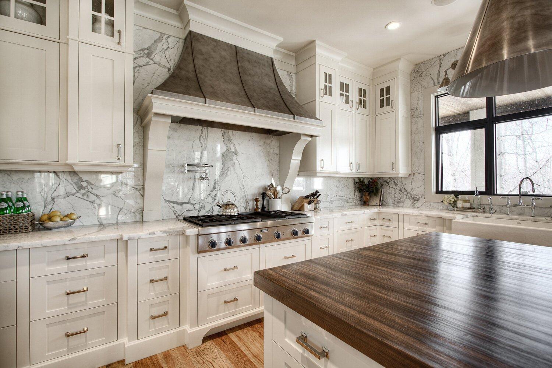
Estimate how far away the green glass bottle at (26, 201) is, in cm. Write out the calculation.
Opposite edges: (24, 190), (27, 213)
Actual span ≈ 16.5 cm
Apparent span = √((27 - 24)² + (213 - 190)²) = 23 px
Focal length ≈ 270 px
Depth = focal length × actual span / apparent span = 270 × 16.5 / 23 = 193.7 cm
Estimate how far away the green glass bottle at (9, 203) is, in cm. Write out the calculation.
Opposite edges: (8, 191), (11, 213)
Actual span ≈ 16.4 cm
Apparent span = √((11 - 8)² + (213 - 191)²) = 22 px
Depth = focal length × actual span / apparent span = 270 × 16.4 / 22 = 201.3 cm
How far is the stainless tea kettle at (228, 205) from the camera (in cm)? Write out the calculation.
Opposite edges: (227, 189), (227, 215)
Actual span ≈ 26.7 cm
Apparent span = 215 - 189 = 26 px
Depth = focal length × actual span / apparent span = 270 × 26.7 / 26 = 277.3 cm
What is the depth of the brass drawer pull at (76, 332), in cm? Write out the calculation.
Opposite edges: (65, 335), (88, 329)
Actual span ≈ 16.5 cm
Apparent span = √((88 - 65)² + (335 - 329)²) = 24 px
Depth = focal length × actual span / apparent span = 270 × 16.5 / 24 = 185.6 cm
